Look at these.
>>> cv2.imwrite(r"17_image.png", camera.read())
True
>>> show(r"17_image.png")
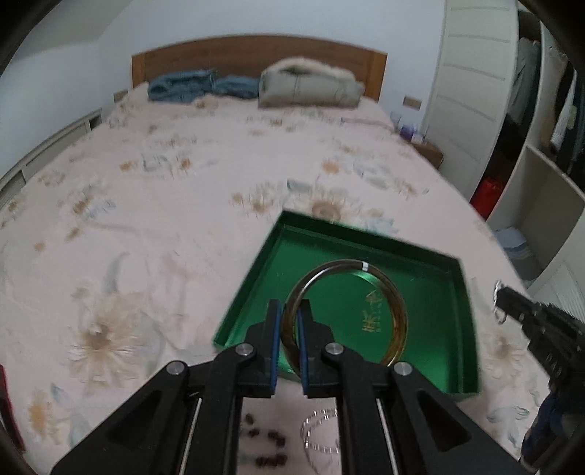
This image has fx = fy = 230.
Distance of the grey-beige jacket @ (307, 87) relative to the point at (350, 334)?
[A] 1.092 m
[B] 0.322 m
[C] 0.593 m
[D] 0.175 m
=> [A]
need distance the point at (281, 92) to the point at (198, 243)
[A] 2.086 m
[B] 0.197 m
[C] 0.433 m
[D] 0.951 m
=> [D]
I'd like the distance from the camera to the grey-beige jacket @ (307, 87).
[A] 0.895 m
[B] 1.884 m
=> [A]
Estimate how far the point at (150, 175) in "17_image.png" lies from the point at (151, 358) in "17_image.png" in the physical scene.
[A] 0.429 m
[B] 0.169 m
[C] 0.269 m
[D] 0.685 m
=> [A]
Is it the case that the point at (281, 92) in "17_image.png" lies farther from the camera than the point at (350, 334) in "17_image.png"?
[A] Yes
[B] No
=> [A]
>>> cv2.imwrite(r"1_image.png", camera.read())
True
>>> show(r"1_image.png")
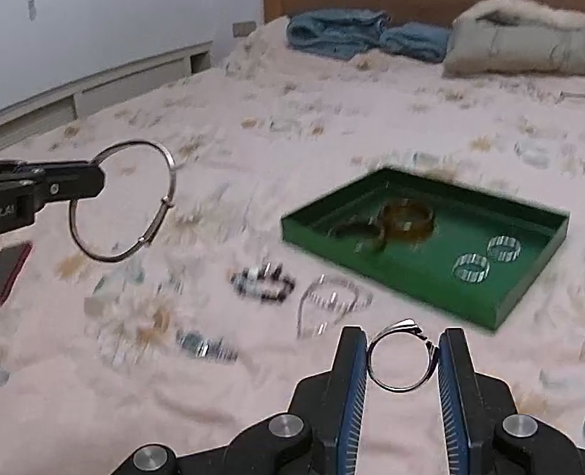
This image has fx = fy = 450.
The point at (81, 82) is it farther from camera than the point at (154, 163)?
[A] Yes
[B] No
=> [A]
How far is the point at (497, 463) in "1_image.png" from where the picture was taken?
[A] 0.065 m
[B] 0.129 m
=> [A]
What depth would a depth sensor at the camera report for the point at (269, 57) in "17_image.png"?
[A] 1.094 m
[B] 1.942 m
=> [A]
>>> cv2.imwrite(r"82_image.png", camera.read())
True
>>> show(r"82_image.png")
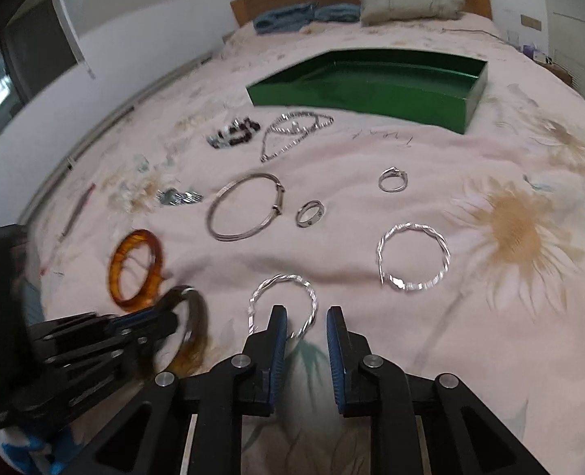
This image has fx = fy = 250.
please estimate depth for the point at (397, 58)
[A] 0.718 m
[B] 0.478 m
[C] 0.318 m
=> [C]
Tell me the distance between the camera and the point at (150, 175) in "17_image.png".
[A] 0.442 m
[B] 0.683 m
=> [A]
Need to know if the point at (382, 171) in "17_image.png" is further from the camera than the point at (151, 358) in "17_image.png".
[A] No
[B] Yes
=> [B]
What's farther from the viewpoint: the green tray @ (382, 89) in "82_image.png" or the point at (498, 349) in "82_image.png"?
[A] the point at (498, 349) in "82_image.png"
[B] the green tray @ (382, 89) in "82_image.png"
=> [B]
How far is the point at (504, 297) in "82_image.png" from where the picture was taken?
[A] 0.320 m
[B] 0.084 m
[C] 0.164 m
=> [B]
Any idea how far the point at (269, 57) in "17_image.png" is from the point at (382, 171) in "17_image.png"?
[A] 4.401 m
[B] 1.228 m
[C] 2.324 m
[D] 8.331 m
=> [B]
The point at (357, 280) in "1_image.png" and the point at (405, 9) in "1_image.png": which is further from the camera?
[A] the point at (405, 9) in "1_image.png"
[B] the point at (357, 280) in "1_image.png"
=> [A]
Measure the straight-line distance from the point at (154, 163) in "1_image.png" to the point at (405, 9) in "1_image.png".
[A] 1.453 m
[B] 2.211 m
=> [A]
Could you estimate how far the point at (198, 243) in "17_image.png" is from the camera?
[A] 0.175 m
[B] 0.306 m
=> [B]
